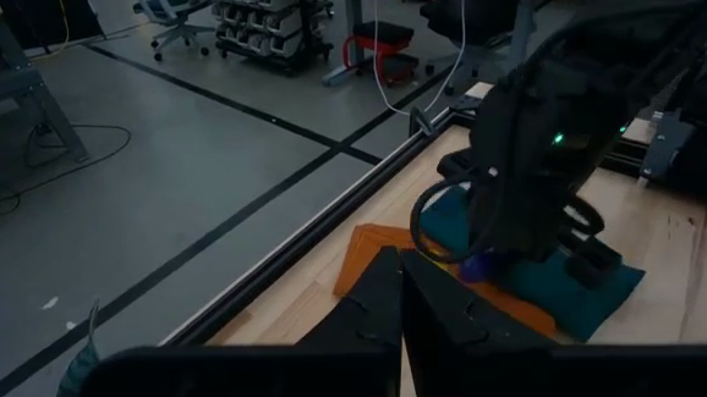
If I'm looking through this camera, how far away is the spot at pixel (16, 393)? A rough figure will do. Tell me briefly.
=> Around 4ft.
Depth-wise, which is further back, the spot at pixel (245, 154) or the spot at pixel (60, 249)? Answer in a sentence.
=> I'd go with the spot at pixel (245, 154).
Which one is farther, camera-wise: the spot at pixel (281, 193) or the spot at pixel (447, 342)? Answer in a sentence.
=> The spot at pixel (281, 193) is the farther one.
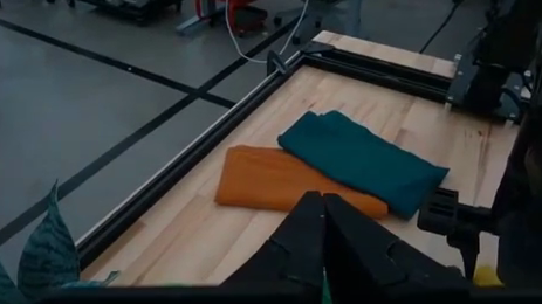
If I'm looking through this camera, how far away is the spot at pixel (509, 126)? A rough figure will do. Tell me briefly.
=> Around 2ft.
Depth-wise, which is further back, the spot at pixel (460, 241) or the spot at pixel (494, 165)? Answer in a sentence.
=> I'd go with the spot at pixel (494, 165).
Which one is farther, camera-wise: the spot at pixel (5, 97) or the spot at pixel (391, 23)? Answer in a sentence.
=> The spot at pixel (391, 23) is the farther one.
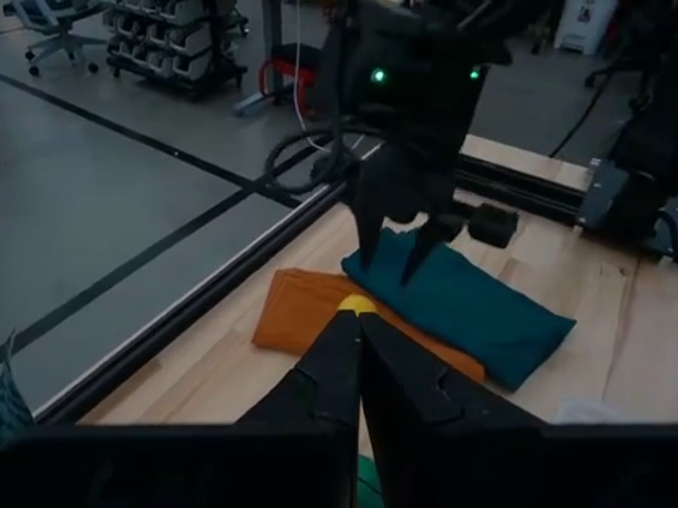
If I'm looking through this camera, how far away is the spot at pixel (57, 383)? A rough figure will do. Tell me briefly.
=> Around 5ft.
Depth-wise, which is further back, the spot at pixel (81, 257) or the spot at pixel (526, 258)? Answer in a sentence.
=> I'd go with the spot at pixel (81, 257).
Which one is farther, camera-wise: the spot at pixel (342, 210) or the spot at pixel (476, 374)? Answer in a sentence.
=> The spot at pixel (342, 210) is the farther one.
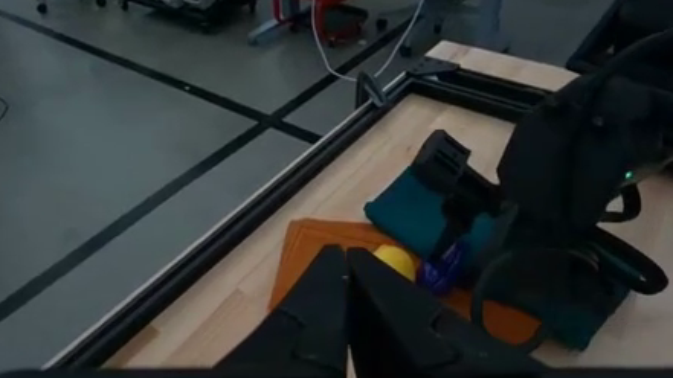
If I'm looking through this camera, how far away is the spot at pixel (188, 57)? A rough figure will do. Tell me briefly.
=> Around 9ft.
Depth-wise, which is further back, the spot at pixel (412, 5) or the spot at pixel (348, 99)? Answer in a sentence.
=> I'd go with the spot at pixel (412, 5).
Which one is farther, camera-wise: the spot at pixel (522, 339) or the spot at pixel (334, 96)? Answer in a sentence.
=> The spot at pixel (334, 96) is the farther one.
